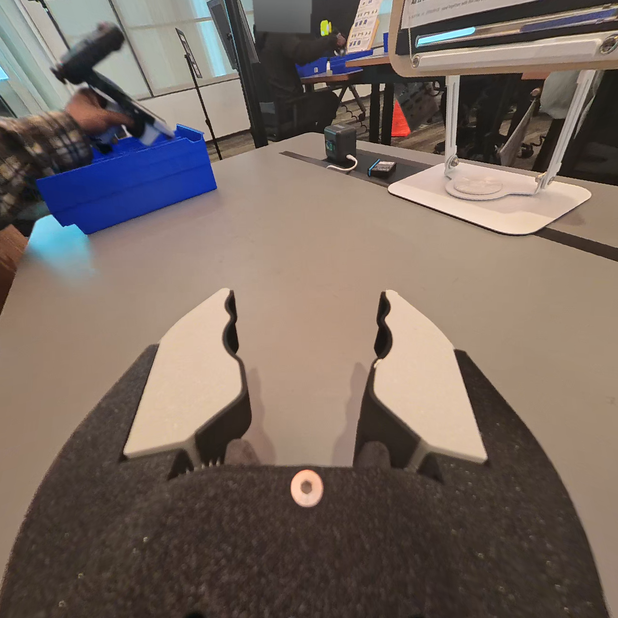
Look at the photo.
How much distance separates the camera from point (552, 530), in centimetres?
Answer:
4.8 centimetres.
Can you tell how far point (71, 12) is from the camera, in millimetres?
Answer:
3130 millimetres.
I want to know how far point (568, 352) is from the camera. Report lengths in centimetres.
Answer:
19.4 centimetres.
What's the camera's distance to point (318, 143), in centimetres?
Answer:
71.5 centimetres.
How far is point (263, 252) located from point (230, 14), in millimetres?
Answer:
1247 millimetres.
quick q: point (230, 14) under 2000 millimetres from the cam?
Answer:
Yep.
